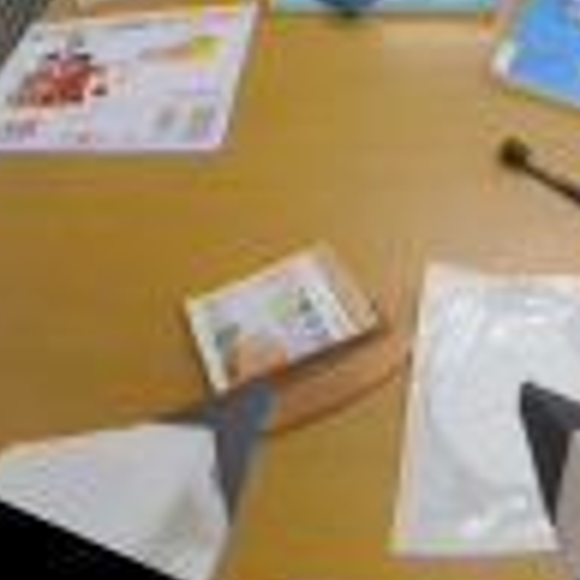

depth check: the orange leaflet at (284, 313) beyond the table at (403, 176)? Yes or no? No
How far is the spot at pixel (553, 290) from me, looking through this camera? Close to 0.324 meters.
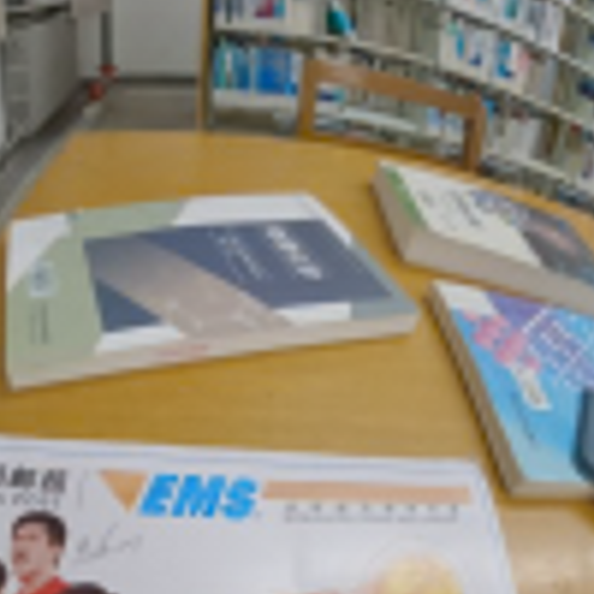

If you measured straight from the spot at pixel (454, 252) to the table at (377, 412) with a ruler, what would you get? About 0.208 meters, straight-line.
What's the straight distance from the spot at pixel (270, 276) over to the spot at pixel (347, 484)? Roughly 0.156 meters in a straight line.
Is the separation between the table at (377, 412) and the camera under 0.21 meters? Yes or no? No
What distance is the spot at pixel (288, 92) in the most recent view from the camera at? Roughly 2.085 meters.
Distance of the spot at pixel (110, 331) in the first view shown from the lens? Estimated at 0.360 meters.
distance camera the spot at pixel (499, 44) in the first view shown Roughly 0.456 meters from the viewpoint.
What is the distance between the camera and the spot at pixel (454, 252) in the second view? About 0.440 meters.
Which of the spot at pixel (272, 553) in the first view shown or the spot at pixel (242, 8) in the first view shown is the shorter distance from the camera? The spot at pixel (272, 553) in the first view shown is nearer the lens.
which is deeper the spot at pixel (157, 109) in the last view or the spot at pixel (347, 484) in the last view the spot at pixel (157, 109) in the last view
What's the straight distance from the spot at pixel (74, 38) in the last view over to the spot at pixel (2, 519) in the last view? Roughly 4.035 meters.
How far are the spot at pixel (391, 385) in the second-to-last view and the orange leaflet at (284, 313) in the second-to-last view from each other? approx 0.081 meters
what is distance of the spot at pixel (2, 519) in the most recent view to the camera Maybe 0.186 meters.
